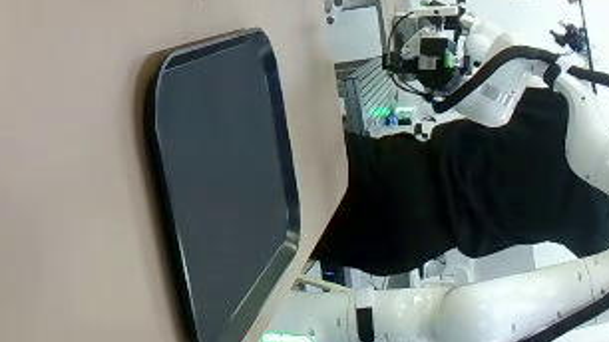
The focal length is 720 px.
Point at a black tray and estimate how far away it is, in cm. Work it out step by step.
Pixel: (219, 142)
Edge pixels: (202, 42), (250, 329)
Span in the image = √((250 − 202)² + (329 − 42)²) = 291 px
Physical span ≈ 26.6 cm
Depth = focal length × physical span / span in the image = 720 × 26.6 / 291 = 65.8 cm
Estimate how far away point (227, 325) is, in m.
0.630
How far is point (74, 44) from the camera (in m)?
0.450
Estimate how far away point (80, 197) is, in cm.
43.8
